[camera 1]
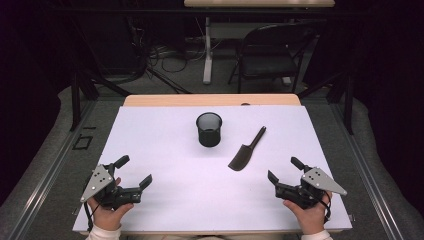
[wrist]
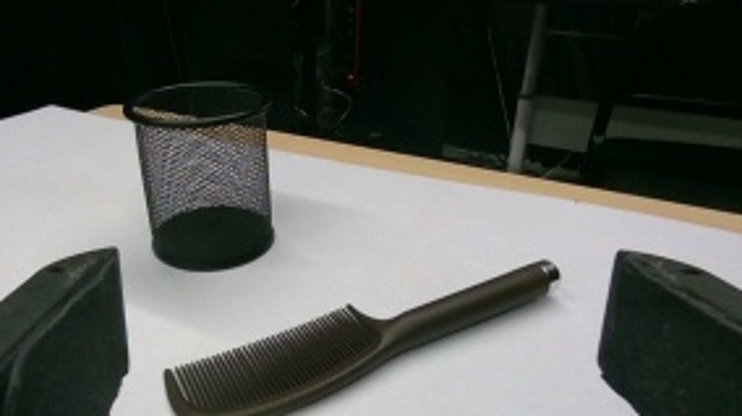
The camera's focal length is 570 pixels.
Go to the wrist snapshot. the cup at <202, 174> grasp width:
0.074 m
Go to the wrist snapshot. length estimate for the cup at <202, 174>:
0.124 m
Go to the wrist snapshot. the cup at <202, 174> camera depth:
0.328 m
